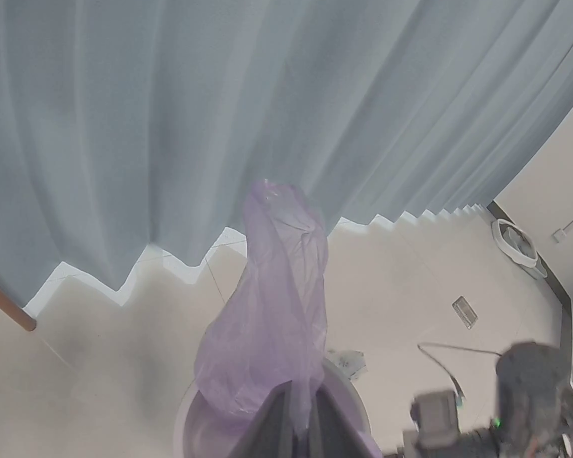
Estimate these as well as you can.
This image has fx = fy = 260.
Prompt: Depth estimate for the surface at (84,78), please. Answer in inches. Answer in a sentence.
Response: Measured from the camera, the surface at (84,78) is 7.9 inches away.

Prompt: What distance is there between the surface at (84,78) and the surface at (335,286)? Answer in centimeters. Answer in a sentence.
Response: A straight line from the surface at (84,78) to the surface at (335,286) would be 69.3 centimeters long.

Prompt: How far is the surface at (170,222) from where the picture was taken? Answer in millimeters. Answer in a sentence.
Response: The range from the camera to the surface at (170,222) is 485 millimeters.

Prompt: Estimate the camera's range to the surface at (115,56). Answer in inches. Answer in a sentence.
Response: The distance between the lens and the surface at (115,56) is 9.0 inches.

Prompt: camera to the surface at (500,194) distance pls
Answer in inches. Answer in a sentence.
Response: The surface at (500,194) lies at roughly 66.4 inches from the camera.

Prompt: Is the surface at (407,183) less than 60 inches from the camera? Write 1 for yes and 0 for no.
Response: 1

